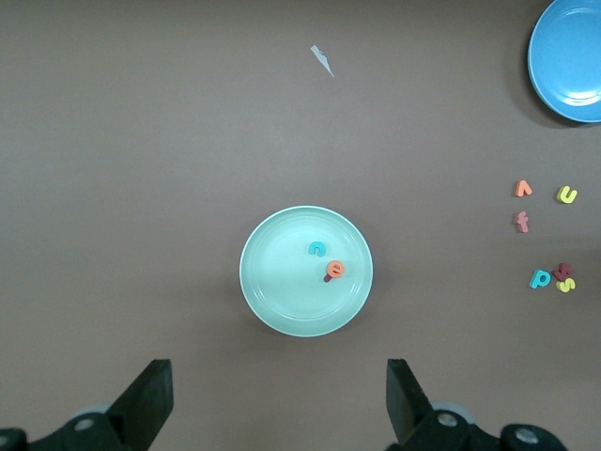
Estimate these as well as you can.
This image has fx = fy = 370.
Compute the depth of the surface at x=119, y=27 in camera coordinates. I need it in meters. about 0.526m
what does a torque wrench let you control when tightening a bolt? The tightening torque applied.
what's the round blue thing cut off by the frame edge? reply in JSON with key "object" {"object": "blue plate"}
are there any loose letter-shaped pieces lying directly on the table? Yes, several on the right.
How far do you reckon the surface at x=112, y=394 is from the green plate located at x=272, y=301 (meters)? about 0.296m
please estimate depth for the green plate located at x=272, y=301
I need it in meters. about 0.557m
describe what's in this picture A grey surface seen from above with a mint-green plate holding a few small colourful pieces, part of a blue dish at the top right, more letter-shaped pieces on the right, a small pale scrap near the top, and two black gripper fingers at the bottom.
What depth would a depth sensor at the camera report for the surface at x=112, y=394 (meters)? about 0.569m
